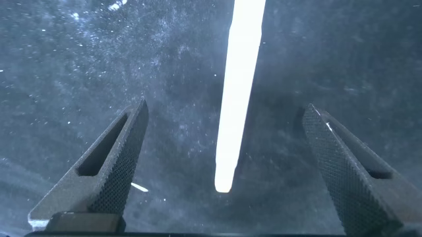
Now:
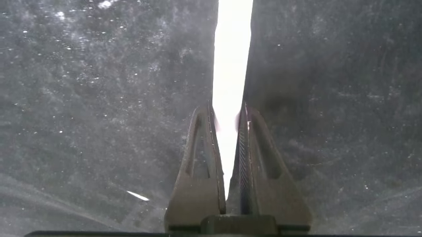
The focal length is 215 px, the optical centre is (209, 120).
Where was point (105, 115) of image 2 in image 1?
[110, 107]
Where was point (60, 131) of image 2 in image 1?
[68, 122]
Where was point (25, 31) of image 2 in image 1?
[43, 29]
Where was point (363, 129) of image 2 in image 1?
[343, 120]
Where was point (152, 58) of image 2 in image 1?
[154, 53]
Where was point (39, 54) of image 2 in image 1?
[55, 50]
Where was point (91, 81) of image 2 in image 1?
[99, 75]
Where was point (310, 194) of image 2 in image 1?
[298, 185]
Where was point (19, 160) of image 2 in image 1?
[29, 150]
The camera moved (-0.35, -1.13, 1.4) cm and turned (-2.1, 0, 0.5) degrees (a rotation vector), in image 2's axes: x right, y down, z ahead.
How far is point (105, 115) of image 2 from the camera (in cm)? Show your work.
Same point in image 1: (110, 107)
Lens distortion: small
With the camera's turn undone = (110, 107) rotated by (2.1, 0, -0.5) degrees = (110, 100)
Shift in y = 100 − 115 = -15 px
Pixels from centre = 100 − 120 = -20 px
Depth = (focal length × move down − pixels from centre × move ahead) / shift = (215 × (-1.13) − (-20) × 1.4) / (-15) = (-242.95 − (-28)) / (-15) = -214.95 / (-15) = 14.3 cm
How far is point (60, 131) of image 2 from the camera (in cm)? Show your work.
Same point in image 1: (68, 122)
Lens distortion: small
With the camera's turn undone = (68, 122) rotated by (2.1, 0, -0.5) degrees = (68, 115)
Shift in y = 115 − 131 = -16 px
Pixels from centre = 115 − 120 = -5 px
Depth = (focal length × move down − pixels from centre × move ahead) / shift = (215 × (-1.13) − (-5) × 1.4) / (-16) = (-242.95 − (-7)) / (-16) = -235.95 / (-16) = 14.7 cm
